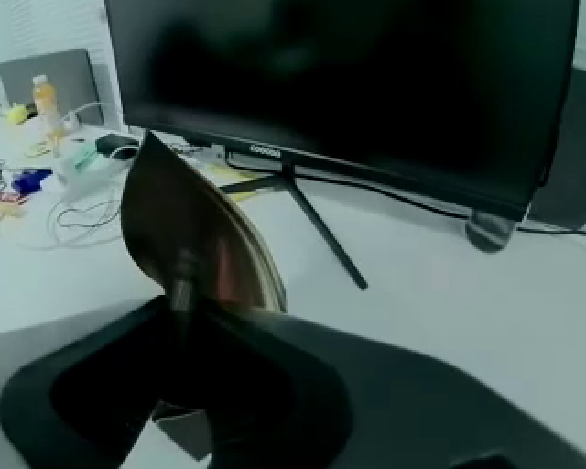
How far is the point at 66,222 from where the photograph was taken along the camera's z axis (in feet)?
1.146

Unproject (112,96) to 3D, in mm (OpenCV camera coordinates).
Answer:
(-463, -363, 563)

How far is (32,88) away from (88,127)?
0.370m

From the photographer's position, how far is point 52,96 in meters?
0.506

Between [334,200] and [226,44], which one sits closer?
[226,44]

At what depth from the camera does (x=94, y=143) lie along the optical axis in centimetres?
47.6

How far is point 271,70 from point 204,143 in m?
0.317

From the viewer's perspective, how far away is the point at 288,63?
27.6 centimetres

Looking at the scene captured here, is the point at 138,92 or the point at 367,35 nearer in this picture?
the point at 367,35

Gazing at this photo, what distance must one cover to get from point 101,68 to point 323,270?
715 mm

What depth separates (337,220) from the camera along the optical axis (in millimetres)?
439

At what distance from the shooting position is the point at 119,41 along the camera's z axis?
1.044 ft

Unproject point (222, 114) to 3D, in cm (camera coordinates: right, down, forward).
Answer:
(-8.9, -16.2, 34.5)

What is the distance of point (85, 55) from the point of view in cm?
47.3

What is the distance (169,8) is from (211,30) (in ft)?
0.262

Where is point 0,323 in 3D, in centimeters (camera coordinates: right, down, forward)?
(-32.6, 13.4, 21.3)

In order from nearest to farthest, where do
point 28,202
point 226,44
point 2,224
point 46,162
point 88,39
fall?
point 226,44, point 2,224, point 28,202, point 46,162, point 88,39

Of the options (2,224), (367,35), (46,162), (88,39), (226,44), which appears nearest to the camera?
(367,35)

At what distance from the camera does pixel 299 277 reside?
0.353m

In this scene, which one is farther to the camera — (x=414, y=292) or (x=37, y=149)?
(x=37, y=149)

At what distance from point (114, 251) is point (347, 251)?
1.038 ft

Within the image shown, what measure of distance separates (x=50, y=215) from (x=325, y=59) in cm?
48.5

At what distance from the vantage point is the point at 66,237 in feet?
1.085
